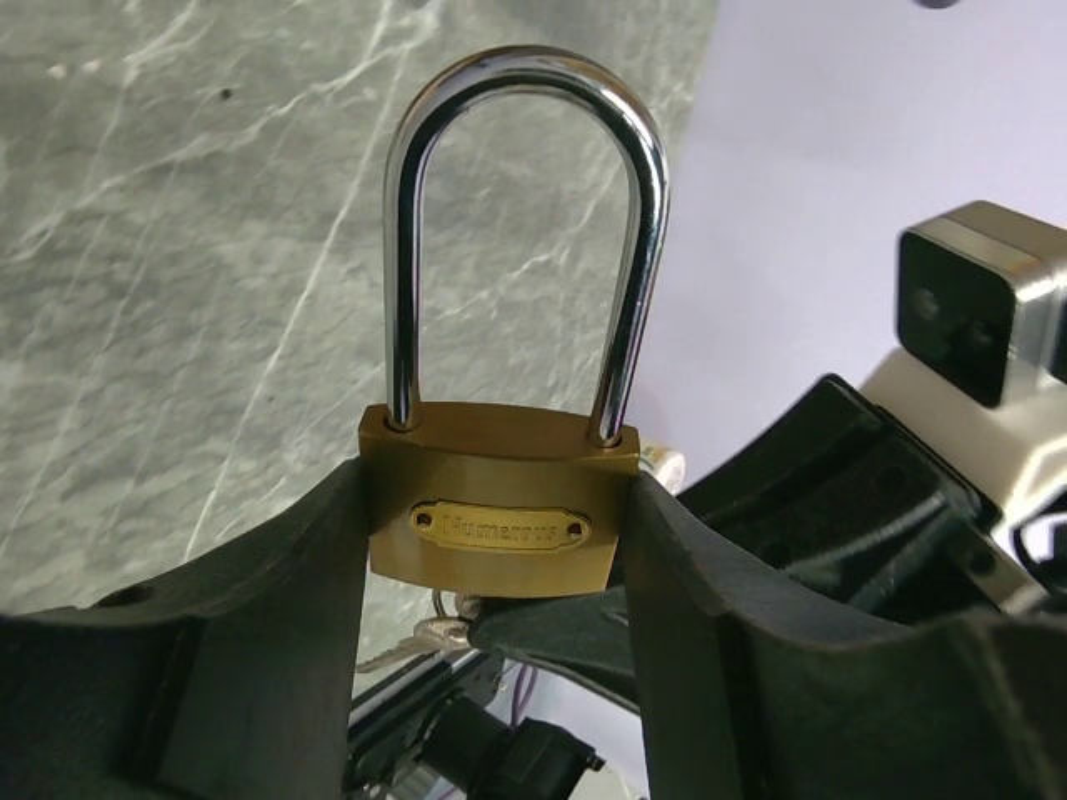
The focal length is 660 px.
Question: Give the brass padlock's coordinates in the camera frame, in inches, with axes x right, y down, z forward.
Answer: [-0.3, 0.8, 5.2]

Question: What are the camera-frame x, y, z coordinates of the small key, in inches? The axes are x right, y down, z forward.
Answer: [-1.0, 2.4, 6.8]

